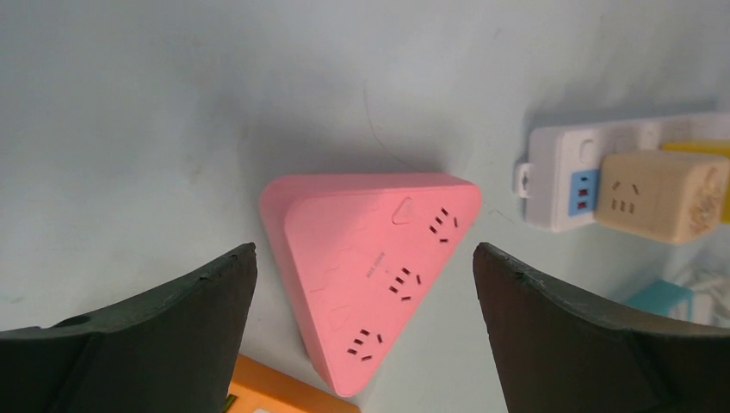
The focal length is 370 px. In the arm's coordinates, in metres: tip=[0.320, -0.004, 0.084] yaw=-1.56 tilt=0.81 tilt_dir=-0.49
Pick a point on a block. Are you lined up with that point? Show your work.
Block: at (662, 187)
Where the gripper would land if lowered vertically: (335, 236)
Offset right in the image ≈ 0.223 m
Offset up in the image ≈ 0.013 m
Image right, in the arm's axes = (cos(yaw), sin(yaw)) = (cos(-1.56), sin(-1.56)) = (0.011, -1.000)
Image up, in the arm's axes = (-sin(yaw), cos(yaw)) = (1.000, 0.011)
Move = offset right × image right + offset up × image up = 0.223 × (0.011, -1.000) + 0.013 × (1.000, 0.011) = (0.015, -0.223) m
Target = tip + move = (0.320, -0.004) + (0.015, -0.223) = (0.335, -0.227) m
Distance to move = √(0.015² + (-0.223)²) = 0.224 m
Lined up (within 0.02 m)? 0.224 ≥ 0.02, so no
